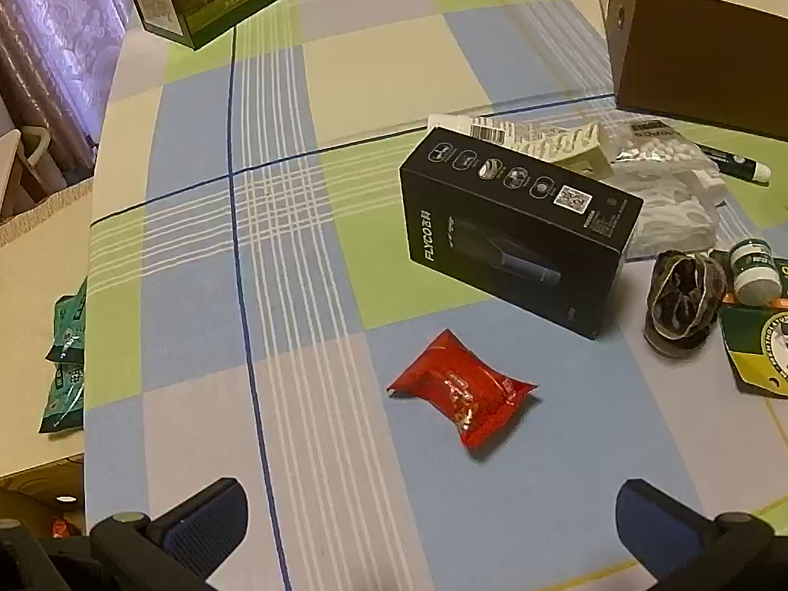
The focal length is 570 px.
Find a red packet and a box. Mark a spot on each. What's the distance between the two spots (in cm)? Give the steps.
Red packet: at (449, 375), depth ≈ 28.4 cm
Box: at (503, 221), depth ≈ 28.1 cm
Gap across the image ≈ 8.3 cm
Depth gap = 28.4 - 28.1 = 0.3 cm
Distance = sqrt(gap across the image^2 + depth gap^2) = sqrt(8.3^2 + 0.3^2) = 8.3 cm
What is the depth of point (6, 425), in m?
0.60
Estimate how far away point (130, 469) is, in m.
0.29
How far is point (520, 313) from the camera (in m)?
0.33
